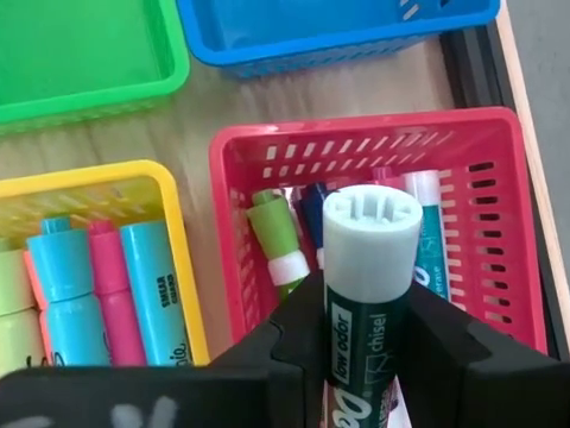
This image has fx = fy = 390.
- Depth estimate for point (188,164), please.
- 176 mm
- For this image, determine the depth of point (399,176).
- 172 mm
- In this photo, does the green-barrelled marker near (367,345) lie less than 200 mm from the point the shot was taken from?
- Yep
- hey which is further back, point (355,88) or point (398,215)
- Point (355,88)
